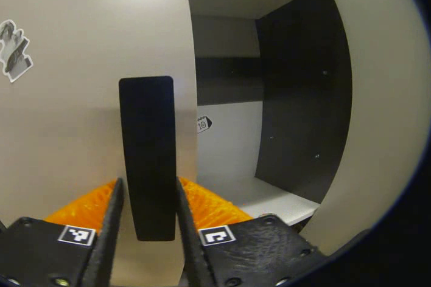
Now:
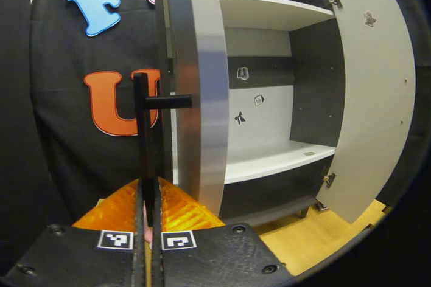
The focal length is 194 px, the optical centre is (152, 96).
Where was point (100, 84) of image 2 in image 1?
hidden
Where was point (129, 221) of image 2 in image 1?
on the gripper
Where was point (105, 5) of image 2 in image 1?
hidden
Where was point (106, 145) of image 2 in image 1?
hidden
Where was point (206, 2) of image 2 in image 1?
moved
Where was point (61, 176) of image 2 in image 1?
hidden
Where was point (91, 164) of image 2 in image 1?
hidden
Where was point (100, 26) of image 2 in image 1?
hidden
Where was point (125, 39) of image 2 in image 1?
hidden
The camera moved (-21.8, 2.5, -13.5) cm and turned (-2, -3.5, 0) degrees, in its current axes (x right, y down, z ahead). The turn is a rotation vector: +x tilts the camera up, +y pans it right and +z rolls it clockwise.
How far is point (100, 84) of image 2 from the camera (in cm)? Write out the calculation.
In image 1: hidden, so can't triangulate
Depth by eye ≈ 78.1 cm
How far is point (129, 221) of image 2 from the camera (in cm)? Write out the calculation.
In image 1: it moves with the camera, so can't triangulate
Depth by eye ≈ 8.3 cm
